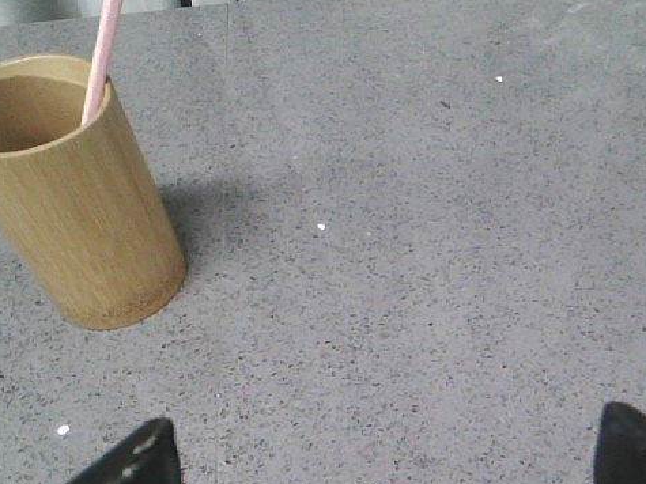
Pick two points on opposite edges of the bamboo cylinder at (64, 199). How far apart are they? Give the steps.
Actual span ≈ 14.6 cm
Opposite edges: (5, 61), (120, 326)
Span in pixels = √((120 - 5)² + (326 - 61)²) = 289 px
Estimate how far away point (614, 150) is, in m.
0.472
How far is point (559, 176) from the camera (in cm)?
45.8
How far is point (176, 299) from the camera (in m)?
0.397
